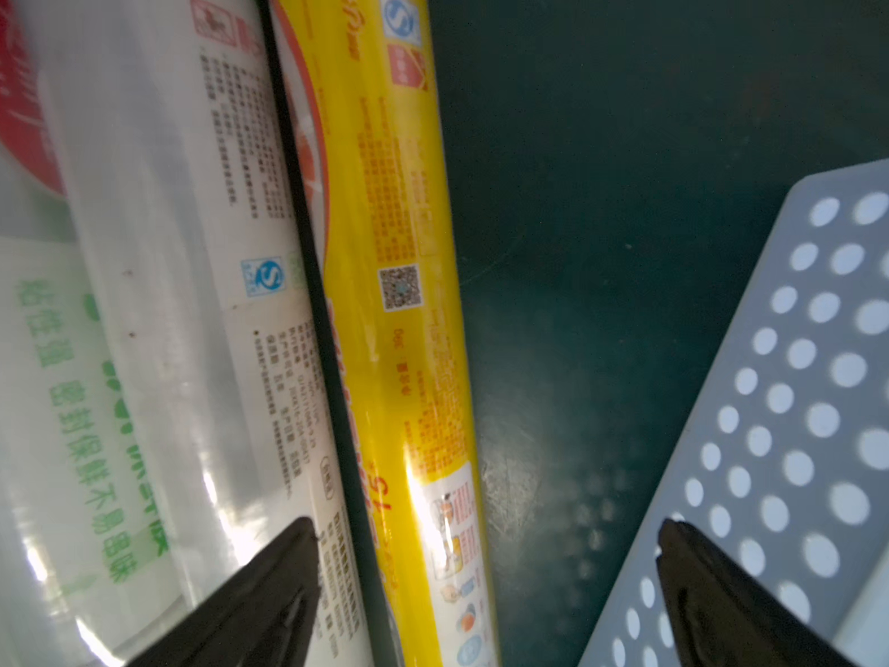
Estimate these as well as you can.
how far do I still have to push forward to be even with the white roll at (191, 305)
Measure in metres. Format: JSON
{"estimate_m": 0.019}
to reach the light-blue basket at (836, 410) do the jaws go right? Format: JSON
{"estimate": true}
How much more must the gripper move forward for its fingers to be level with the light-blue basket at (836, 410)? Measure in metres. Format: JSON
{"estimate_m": 0.024}
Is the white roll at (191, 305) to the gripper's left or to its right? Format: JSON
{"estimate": "left"}
